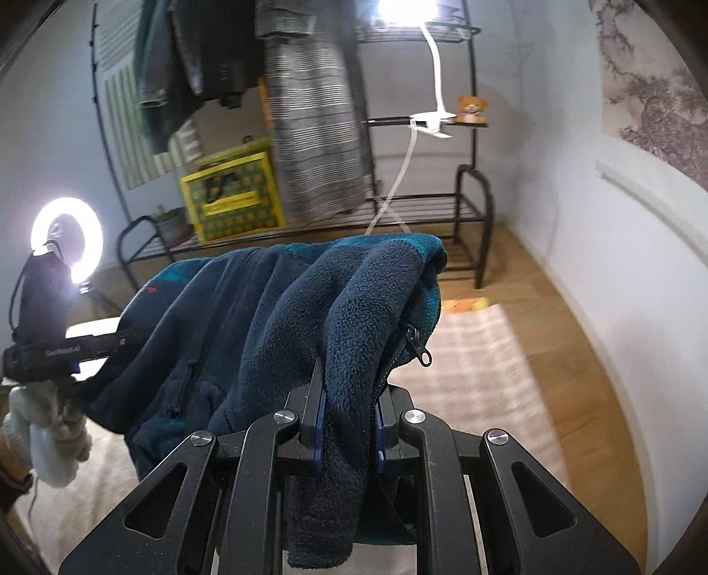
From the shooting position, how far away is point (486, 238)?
81.6cm

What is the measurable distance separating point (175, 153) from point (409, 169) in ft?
3.288

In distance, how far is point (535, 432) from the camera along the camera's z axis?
187 mm

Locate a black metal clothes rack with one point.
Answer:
[473,212]

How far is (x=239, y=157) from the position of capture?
2.461 ft

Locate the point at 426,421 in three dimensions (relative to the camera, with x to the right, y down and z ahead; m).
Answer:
(0.024, 0.039, 0.074)

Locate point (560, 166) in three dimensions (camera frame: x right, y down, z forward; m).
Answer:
(0.816, -0.493, 0.713)

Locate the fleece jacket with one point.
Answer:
(265,309)

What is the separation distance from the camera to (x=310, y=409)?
0.083 meters

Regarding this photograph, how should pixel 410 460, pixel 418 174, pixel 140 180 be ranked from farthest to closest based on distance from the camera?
pixel 418 174 → pixel 140 180 → pixel 410 460

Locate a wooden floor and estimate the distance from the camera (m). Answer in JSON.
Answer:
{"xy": [552, 319], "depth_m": 0.732}

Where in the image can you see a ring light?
(66, 239)

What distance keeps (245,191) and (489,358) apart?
843mm

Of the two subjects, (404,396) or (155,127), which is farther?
(155,127)

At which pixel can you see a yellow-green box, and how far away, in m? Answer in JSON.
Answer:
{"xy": [234, 199], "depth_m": 0.807}

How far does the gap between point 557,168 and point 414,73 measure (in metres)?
0.702

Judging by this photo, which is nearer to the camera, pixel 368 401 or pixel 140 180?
pixel 368 401

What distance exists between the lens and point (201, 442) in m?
0.061

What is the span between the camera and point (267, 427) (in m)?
0.072

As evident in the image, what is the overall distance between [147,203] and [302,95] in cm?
86.3

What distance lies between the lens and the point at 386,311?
4.06 inches

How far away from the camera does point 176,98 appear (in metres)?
0.484
